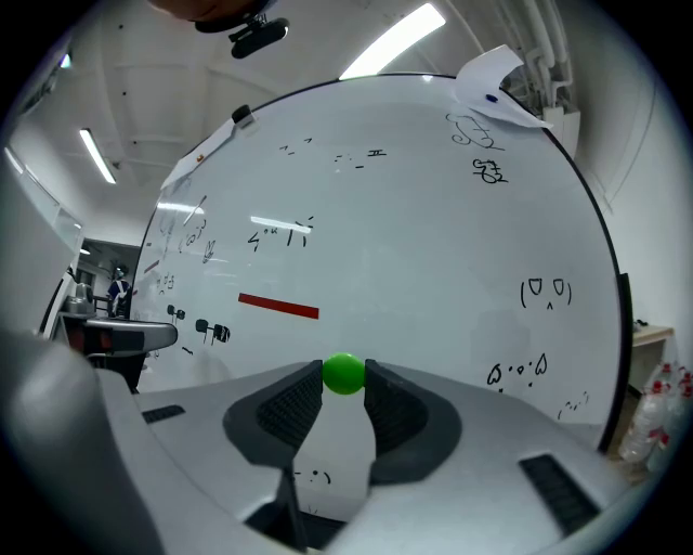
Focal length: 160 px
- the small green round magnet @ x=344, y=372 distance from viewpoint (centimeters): 10.5
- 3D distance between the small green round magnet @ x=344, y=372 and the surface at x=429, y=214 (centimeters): 16.1
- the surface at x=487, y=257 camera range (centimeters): 12.7
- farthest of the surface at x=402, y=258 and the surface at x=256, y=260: surface at x=256, y=260
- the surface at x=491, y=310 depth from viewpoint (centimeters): 11.7
